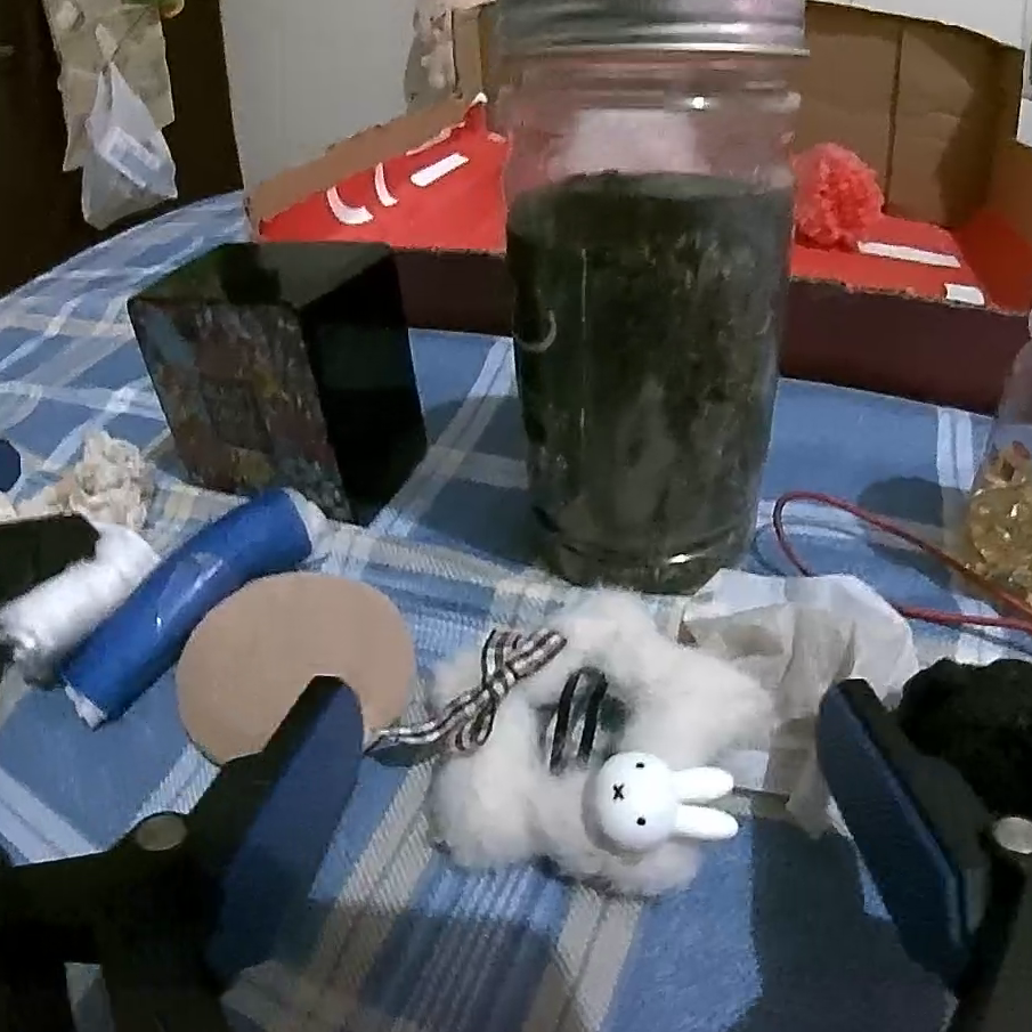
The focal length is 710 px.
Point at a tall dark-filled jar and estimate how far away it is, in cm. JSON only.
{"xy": [650, 100], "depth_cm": 9.5}
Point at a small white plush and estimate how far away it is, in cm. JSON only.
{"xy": [644, 806], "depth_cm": 9.7}
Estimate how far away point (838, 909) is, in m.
0.10
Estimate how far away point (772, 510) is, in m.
0.18
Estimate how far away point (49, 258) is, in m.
1.02
